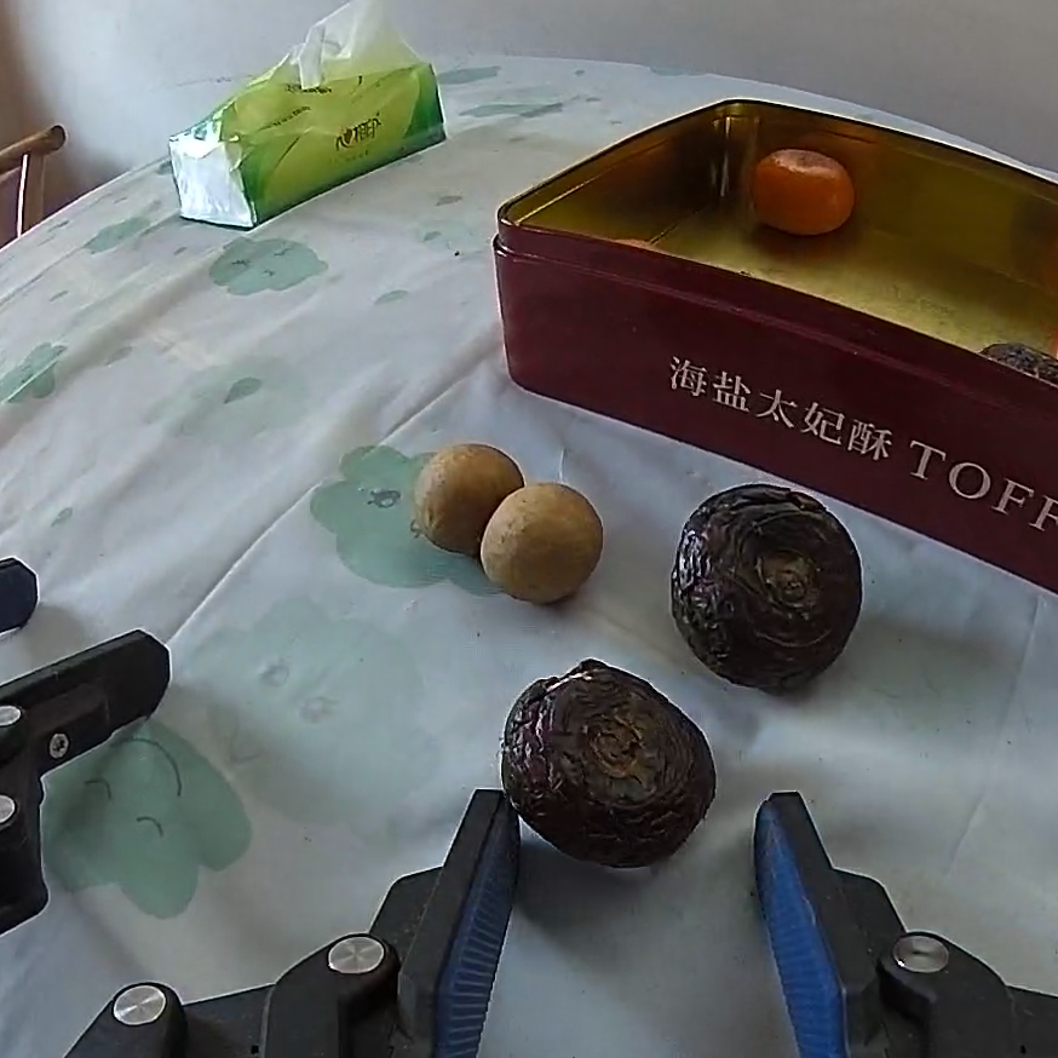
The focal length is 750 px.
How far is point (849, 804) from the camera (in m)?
0.131
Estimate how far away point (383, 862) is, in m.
0.123
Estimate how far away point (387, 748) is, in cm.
13.7
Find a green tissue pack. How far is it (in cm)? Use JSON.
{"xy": [352, 99], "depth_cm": 30.1}
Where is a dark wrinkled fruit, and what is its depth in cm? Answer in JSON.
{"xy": [602, 765], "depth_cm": 11.2}
